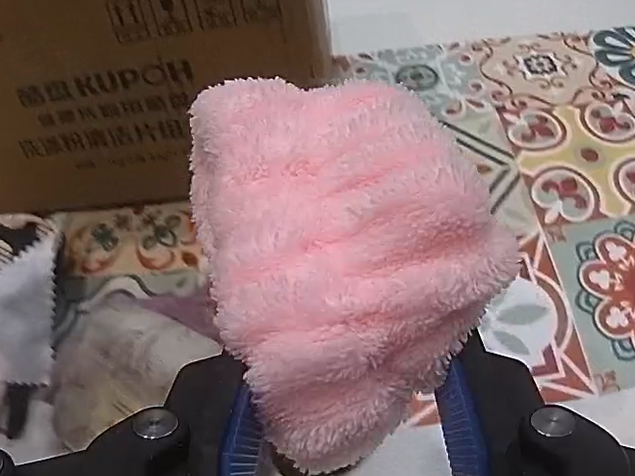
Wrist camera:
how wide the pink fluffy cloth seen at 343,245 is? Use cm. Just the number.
5.1
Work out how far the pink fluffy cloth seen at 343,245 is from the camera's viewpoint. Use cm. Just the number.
9.8
